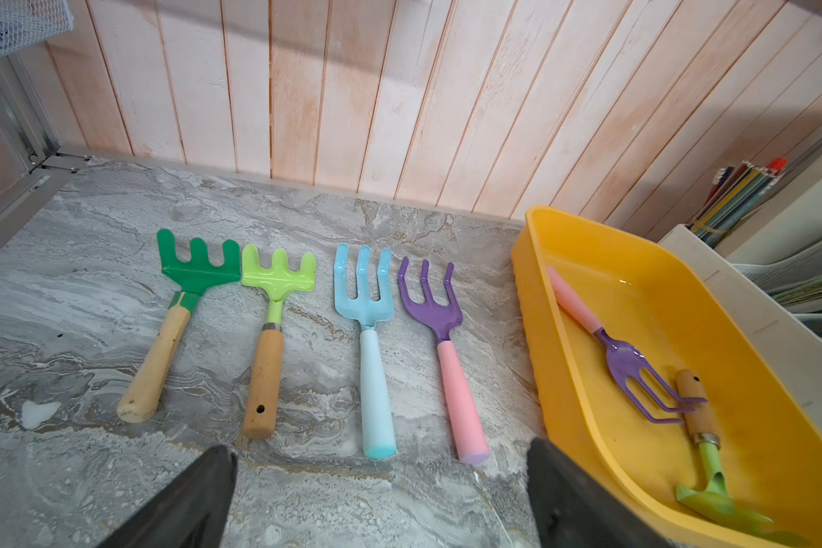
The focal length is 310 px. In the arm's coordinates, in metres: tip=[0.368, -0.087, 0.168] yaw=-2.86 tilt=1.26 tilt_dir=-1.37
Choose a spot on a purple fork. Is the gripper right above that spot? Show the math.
Purple fork: pixel (631, 365)
Going straight down, the gripper lands at: (326, 535)
Error right in the image ≈ 0.324 m
Error up in the image ≈ 0.147 m
Image right, in the arm's axes = (cos(yaw), sin(yaw)) = (cos(-2.86), sin(-2.86)) = (-0.961, -0.278)
Image up, in the arm's axes = (-sin(yaw), cos(yaw)) = (0.278, -0.961)
Move = error right × image right + error up × image up = 0.324 × (-0.961, -0.278) + 0.147 × (0.278, -0.961) = (-0.270, -0.231) m
New position = tip + move = (0.368, -0.087) + (-0.270, -0.231) = (0.098, -0.318) m
Length of the move = √((-0.270)² + (-0.231)²) = 0.355 m
Lined up (within 0.02 m)? 0.355 ≥ 0.02, so no
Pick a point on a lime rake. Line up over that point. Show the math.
Lime rake: pixel (707, 455)
Going straight down, the gripper lands at: (326, 535)
Error right in the image ≈ 0.356 m
Error up in the image ≈ 0.061 m
Image right, in the arm's axes = (cos(yaw), sin(yaw)) = (cos(-2.86), sin(-2.86)) = (-0.961, -0.278)
Image up, in the arm's axes = (-sin(yaw), cos(yaw)) = (0.278, -0.961)
Move = error right × image right + error up × image up = 0.356 × (-0.961, -0.278) + 0.061 × (0.278, -0.961) = (-0.325, -0.158) m
New position = tip + move = (0.368, -0.087) + (-0.325, -0.158) = (0.043, -0.245) m
Length of the move = √((-0.325)² + (-0.158)²) = 0.361 m
Lined up to begin with (within 0.02 m)? 0.361 ≥ 0.02, so no
